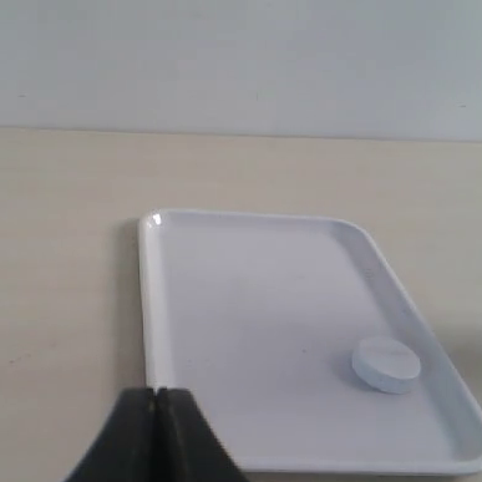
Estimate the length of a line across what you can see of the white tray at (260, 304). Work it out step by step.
True span: about 19.2 cm
Edge pixels: (144, 338), (440, 346)
Span in the image = sqrt((440 - 144)^2 + (346 - 338)^2) = 296 px
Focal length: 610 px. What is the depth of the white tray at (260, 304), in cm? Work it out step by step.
Depth = focal length * true span / span in the image = 610 * 19.2 / 296 = 39.6 cm
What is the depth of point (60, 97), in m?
0.619
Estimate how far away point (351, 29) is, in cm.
61.7
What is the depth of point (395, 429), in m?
0.345
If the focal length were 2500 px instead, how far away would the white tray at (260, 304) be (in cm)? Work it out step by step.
Depth = focal length * true span / span in the image = 2500 * 19.2 / 296 = 162.2 cm
